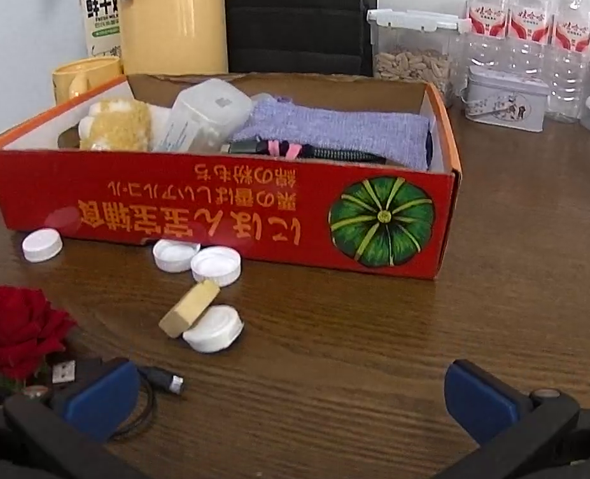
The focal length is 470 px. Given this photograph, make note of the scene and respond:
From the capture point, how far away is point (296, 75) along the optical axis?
1.453 feet

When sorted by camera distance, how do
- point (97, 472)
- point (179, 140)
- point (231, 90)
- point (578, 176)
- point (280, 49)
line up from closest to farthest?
1. point (97, 472)
2. point (179, 140)
3. point (231, 90)
4. point (578, 176)
5. point (280, 49)

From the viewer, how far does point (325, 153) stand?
11.91 inches

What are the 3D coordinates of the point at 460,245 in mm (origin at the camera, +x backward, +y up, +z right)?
(-311, -4, 113)

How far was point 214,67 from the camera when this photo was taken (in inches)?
22.19

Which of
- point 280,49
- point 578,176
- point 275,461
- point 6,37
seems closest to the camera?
point 275,461

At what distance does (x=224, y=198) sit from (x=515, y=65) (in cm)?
50.5

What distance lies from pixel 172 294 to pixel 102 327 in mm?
46

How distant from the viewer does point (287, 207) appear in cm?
26.6

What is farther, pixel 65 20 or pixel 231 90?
pixel 65 20

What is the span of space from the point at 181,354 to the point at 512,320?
0.593 feet

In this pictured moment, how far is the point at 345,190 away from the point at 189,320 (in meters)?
0.11

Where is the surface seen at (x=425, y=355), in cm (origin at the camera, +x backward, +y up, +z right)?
(-22.5, -5.8, 6.5)

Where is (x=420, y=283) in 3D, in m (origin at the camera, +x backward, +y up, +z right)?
(-0.275, -0.026, 0.075)

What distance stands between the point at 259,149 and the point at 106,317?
0.14 m

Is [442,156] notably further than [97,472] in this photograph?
Yes

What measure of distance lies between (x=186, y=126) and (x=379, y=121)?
5.76 inches

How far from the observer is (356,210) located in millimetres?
258

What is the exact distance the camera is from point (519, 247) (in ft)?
1.01

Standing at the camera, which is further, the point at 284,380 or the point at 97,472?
the point at 284,380

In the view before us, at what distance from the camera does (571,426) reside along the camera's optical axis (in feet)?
0.24

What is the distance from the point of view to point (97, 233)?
0.31 meters

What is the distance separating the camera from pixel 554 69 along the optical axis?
1.818 feet
